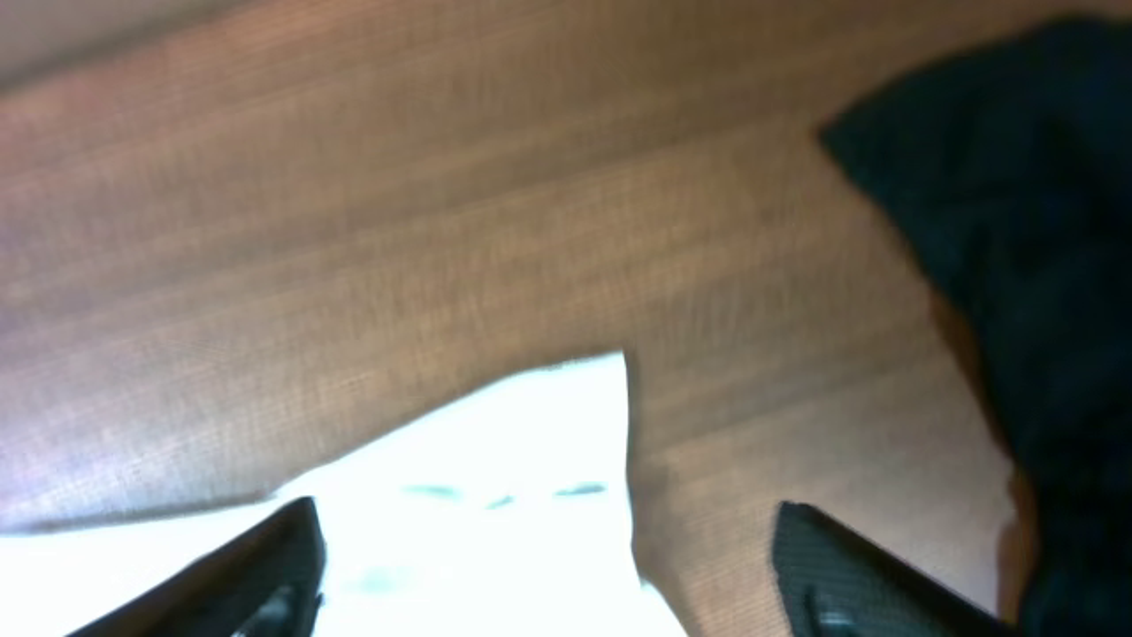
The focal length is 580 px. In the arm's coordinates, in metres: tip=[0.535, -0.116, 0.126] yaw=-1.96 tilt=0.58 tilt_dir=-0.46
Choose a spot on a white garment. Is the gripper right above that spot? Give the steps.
White garment: pixel (478, 515)
Going straight down, the gripper lands at: (546, 454)
Error right in the picture ≈ -0.027 m
Error up in the picture ≈ -0.023 m
Picture right, in the arm's axes = (cos(yaw), sin(yaw)) = (cos(-1.96), sin(-1.96)) = (-0.379, -0.925)
Picture up, in the arm's axes = (-sin(yaw), cos(yaw)) = (0.925, -0.379)
Move = error right × picture right + error up × picture up = -0.027 × (-0.379, -0.925) + (-0.023) × (0.925, -0.379) = (-0.011, 0.034) m
Goal = tip + move = (0.535, -0.116) + (-0.011, 0.034) = (0.524, -0.082) m
Distance to move = √((-0.011)² + 0.034²) = 0.036 m
Lined up (within 0.02 m)? 0.036 ≥ 0.02, so no
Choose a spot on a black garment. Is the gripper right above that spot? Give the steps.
Black garment: pixel (984, 147)
Going straight down, the gripper lands at: (546, 454)
Error right in the picture ≈ 0.186 m
Error up in the picture ≈ 0.130 m
Picture right, in the arm's axes = (cos(yaw), sin(yaw)) = (cos(-1.96), sin(-1.96)) = (-0.379, -0.925)
Picture up, in the arm's axes = (-sin(yaw), cos(yaw)) = (0.925, -0.379)
Move = error right × picture right + error up × picture up = 0.186 × (-0.379, -0.925) + 0.130 × (0.925, -0.379) = (0.050, -0.221) m
Goal = tip + move = (0.535, -0.116) + (0.050, -0.221) = (0.585, -0.337) m
Distance to move = √(0.050² + (-0.221)²) = 0.227 m
Lined up (within 0.02 m)? 0.227 ≥ 0.02, so no
